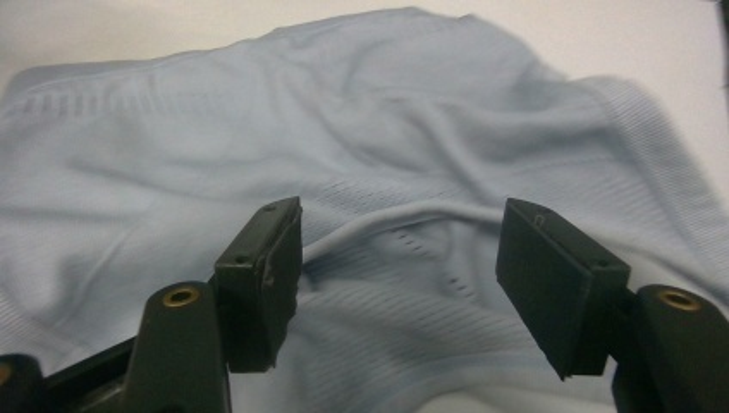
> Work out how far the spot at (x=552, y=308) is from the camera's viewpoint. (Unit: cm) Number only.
8.0
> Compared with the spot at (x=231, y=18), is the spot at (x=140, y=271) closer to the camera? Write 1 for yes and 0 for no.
1
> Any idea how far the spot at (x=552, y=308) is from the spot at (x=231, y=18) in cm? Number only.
30.6
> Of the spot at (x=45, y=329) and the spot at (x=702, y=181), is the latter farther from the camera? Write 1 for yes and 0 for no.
1
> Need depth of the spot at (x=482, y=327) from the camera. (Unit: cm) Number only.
14.3
